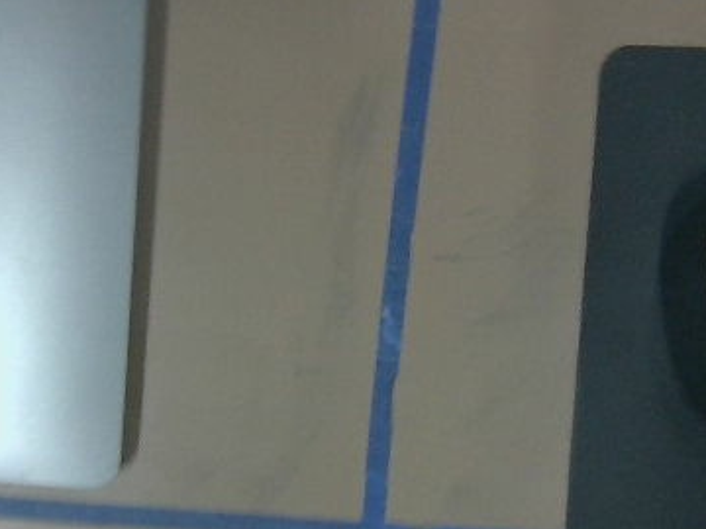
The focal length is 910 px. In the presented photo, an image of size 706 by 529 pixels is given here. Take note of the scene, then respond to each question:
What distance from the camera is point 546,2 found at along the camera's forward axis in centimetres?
35.6

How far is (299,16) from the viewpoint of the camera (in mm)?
348

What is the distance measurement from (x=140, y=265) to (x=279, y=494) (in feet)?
0.36

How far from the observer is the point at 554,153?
36.5 centimetres

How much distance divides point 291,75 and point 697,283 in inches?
7.30

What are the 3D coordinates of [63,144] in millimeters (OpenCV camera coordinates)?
(-109, -46, 342)

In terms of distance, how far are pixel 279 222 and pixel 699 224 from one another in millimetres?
170

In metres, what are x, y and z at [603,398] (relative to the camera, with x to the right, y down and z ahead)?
(0.104, 0.056, 0.380)

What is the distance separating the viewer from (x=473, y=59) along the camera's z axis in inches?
14.04

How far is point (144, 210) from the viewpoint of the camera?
0.35m

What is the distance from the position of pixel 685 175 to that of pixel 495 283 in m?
0.09

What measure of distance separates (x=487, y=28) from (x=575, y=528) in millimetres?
210

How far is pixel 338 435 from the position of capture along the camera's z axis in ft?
1.22

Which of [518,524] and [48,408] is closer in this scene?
[48,408]

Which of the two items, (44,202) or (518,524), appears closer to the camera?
(44,202)

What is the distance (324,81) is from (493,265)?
99 mm

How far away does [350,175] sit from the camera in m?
0.36

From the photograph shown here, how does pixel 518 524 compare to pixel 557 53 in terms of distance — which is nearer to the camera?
pixel 557 53

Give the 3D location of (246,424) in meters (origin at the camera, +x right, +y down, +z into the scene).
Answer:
(-0.044, 0.066, 0.367)

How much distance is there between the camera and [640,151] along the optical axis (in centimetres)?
36.8

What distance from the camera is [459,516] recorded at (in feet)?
1.25
